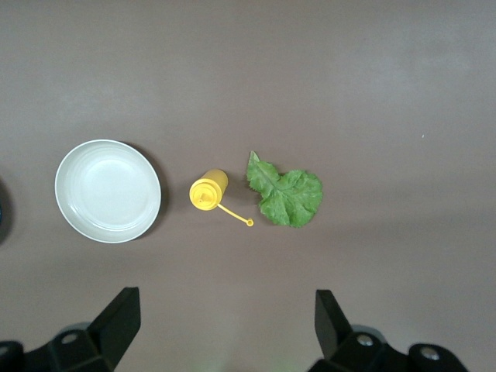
If the image were mirrored left-to-right, which side would the green lettuce leaf at (291, 195) be on relative to the yellow squeeze bottle at (207, 190), right or left?
left
From the camera's view, which way should the gripper move to get away from the green lettuce leaf at (291, 195): left or right?
left
